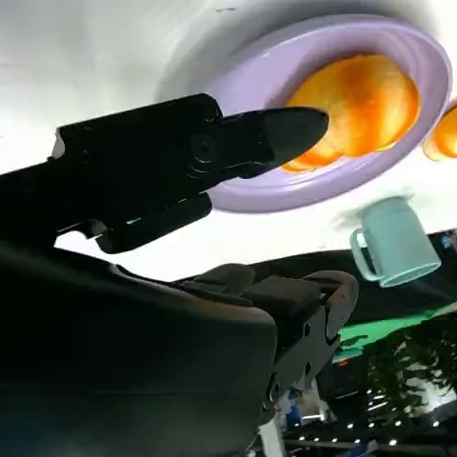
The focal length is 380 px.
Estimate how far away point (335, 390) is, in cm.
289.5
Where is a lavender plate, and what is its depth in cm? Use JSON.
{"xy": [428, 68], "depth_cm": 23.3}
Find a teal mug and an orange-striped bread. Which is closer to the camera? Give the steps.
Teal mug: at (390, 238), depth ≈ 44.7 cm
Orange-striped bread: at (356, 100), depth ≈ 21.0 cm
Compare the depths: 21.0 < 44.7
Answer: orange-striped bread
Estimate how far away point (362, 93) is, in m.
0.210
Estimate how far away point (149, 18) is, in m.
0.170
